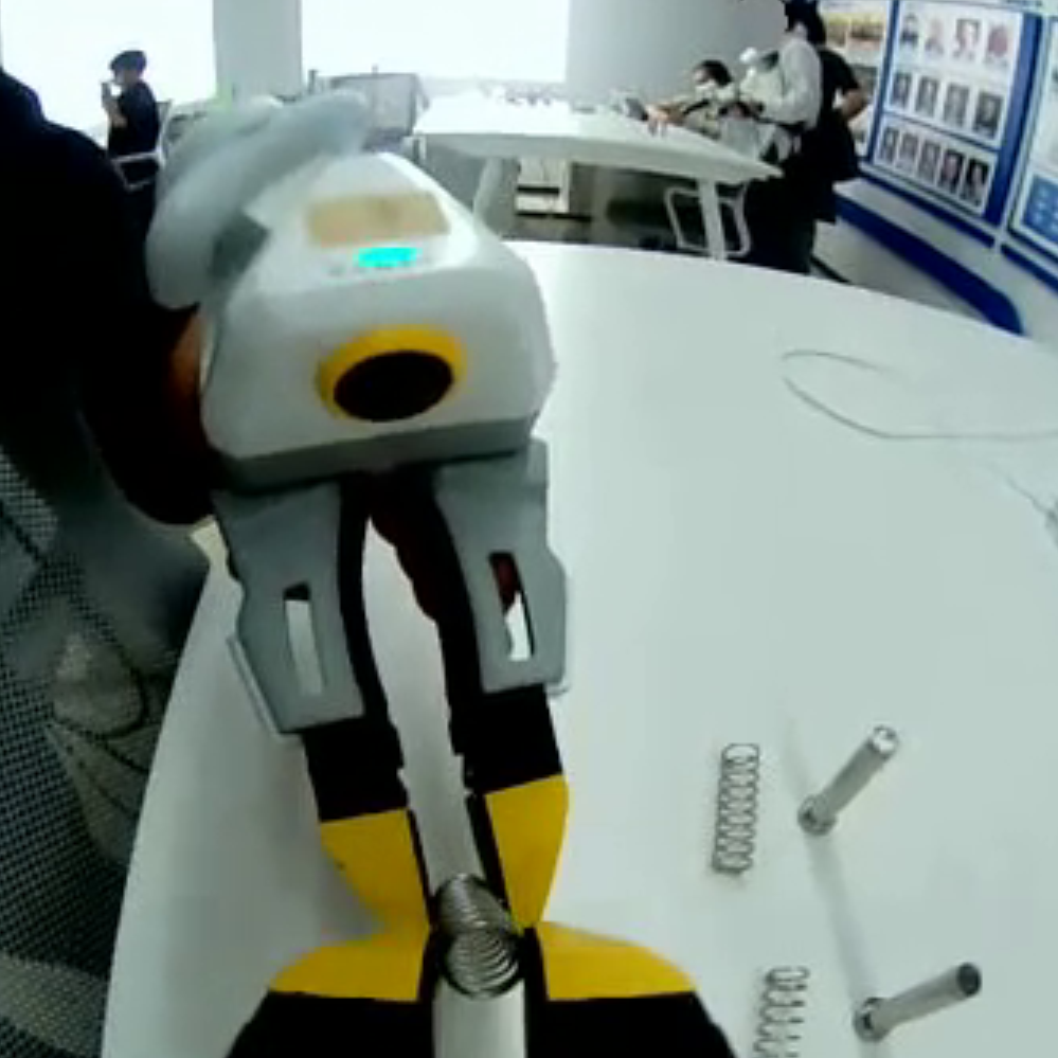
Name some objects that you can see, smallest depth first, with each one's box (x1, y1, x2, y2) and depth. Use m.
1. metal pin: [855, 963, 982, 1042]; 0.169 m
2. metal pin: [797, 724, 899, 836]; 0.226 m
3. white table: [413, 92, 778, 261]; 1.644 m

